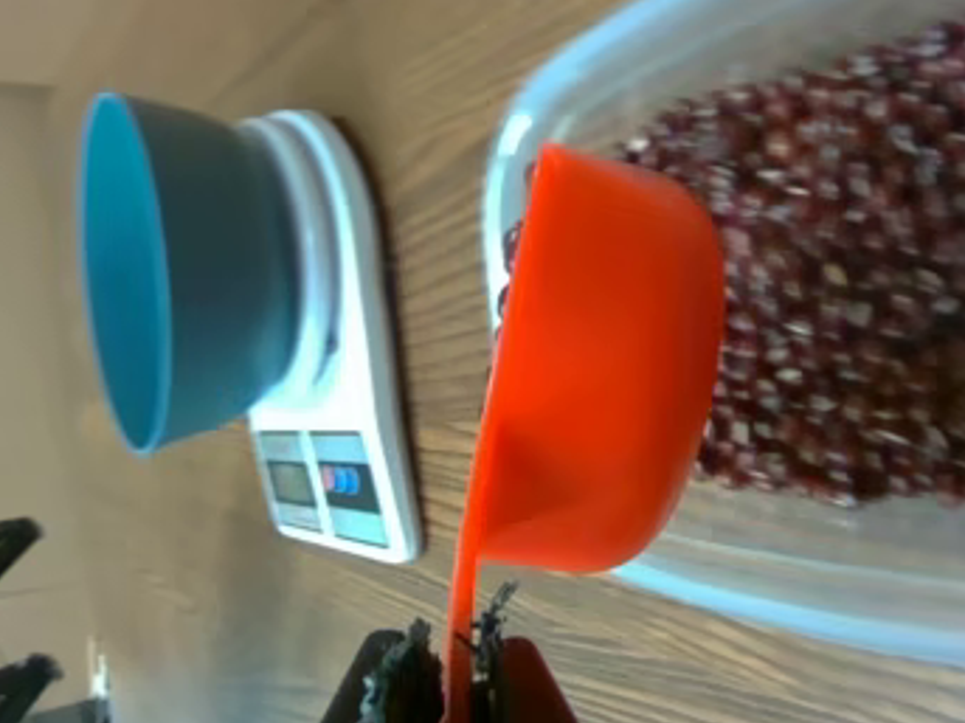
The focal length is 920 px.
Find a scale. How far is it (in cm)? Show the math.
Location: (327, 423)
Endpoints: (283, 110), (345, 551)
Span in pixels = sqrt((345 - 283)**2 + (551 - 110)**2) = 445 px
Real span ~ 21.6 cm
Distance = focal length * real span / span in pixels = 920 * 21.6 / 445 = 44.7 cm
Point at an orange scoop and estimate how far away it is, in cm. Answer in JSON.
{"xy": [603, 381], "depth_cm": 10.6}
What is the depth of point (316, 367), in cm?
42.1
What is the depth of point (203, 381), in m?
0.378
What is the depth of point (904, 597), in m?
0.143
